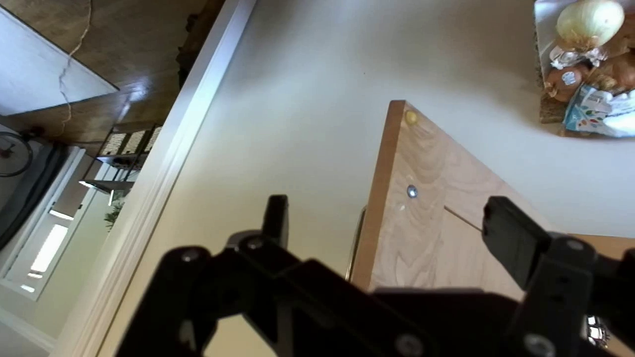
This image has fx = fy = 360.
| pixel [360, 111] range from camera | 116.4 cm. |
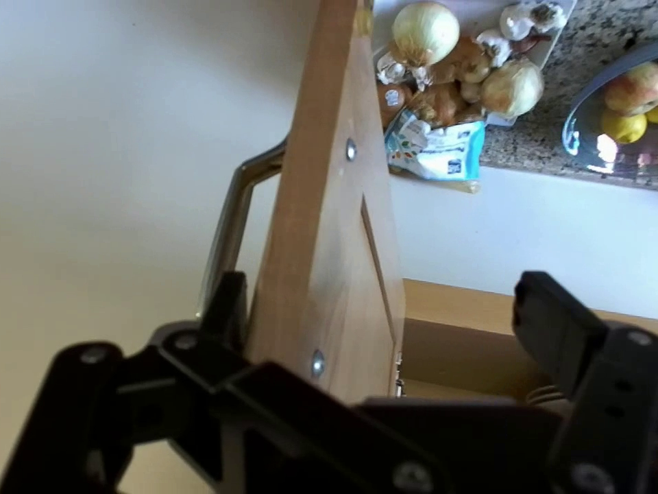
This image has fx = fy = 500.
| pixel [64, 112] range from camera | 98.2 cm. |
